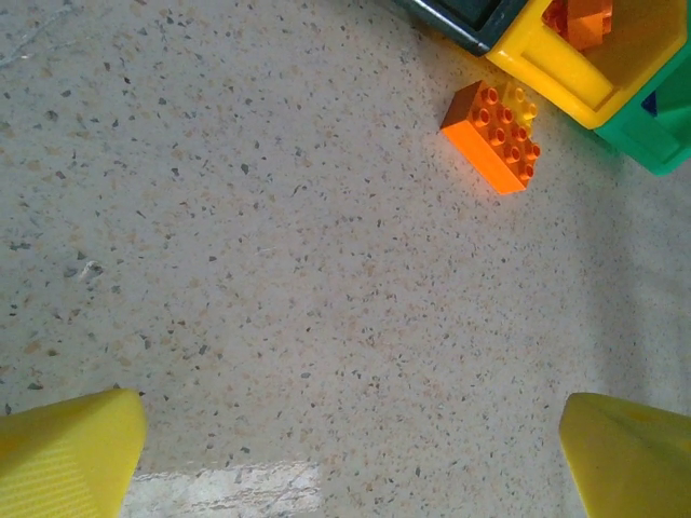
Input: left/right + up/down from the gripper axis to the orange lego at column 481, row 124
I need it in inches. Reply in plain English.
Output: To center the orange lego at column 481, row 124 on the tool axis, the gripper moves 2.8 inches right and 1.3 inches up.
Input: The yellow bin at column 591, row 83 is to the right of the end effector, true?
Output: Yes
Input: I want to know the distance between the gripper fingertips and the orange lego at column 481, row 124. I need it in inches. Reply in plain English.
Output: The gap between the jaw tips and the orange lego at column 481, row 124 is about 7.5 inches.
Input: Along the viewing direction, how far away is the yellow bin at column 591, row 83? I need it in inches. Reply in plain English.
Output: From where the picture was taken, the yellow bin at column 591, row 83 is about 10.3 inches away.
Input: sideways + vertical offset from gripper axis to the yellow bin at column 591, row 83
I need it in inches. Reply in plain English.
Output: To line the gripper up with the yellow bin at column 591, row 83 in its own frame, it should move 5.9 inches right and 2.0 inches up.
